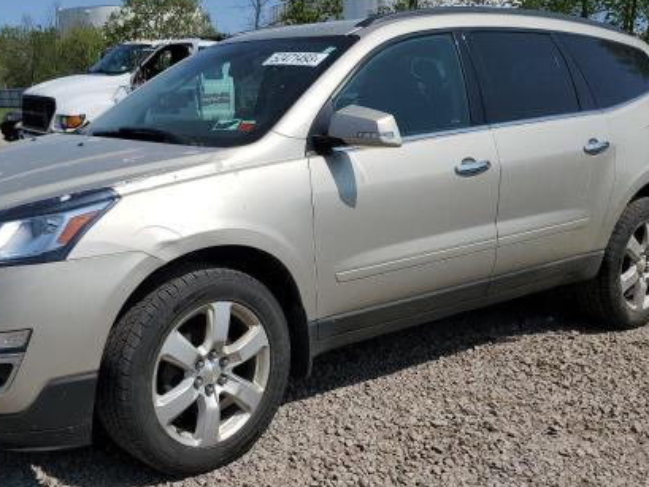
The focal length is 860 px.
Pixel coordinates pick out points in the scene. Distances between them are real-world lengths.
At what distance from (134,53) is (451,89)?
11.4 meters

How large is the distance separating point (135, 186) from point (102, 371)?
668 mm

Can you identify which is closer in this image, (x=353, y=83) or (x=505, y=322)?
(x=353, y=83)

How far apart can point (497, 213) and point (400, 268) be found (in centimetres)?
66

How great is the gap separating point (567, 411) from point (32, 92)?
37.3 feet

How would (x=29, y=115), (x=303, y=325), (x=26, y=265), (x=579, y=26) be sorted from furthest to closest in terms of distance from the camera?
(x=29, y=115) → (x=579, y=26) → (x=303, y=325) → (x=26, y=265)

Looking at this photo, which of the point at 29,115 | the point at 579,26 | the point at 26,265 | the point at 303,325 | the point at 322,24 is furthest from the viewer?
the point at 29,115

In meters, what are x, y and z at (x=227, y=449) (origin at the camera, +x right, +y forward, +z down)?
(-0.37, 3.27, 0.79)

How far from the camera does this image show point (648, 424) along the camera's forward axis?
3.86 m

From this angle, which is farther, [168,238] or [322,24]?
[322,24]

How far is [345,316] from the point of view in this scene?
370 centimetres

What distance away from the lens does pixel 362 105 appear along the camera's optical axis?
3.82m

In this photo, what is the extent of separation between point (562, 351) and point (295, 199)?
211cm

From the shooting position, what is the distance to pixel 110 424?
9.88 ft

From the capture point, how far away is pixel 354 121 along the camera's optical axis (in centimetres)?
343

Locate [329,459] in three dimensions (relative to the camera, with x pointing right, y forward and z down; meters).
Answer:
(0.02, 3.46, 0.87)

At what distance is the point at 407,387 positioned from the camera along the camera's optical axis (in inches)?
167

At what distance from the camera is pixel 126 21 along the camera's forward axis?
179 feet

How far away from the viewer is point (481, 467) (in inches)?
134

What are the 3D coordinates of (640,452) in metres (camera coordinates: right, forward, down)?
(1.27, 3.57, 0.85)

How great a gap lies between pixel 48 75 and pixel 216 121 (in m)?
65.0

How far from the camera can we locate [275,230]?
11.0 feet

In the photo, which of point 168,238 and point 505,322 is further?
point 505,322
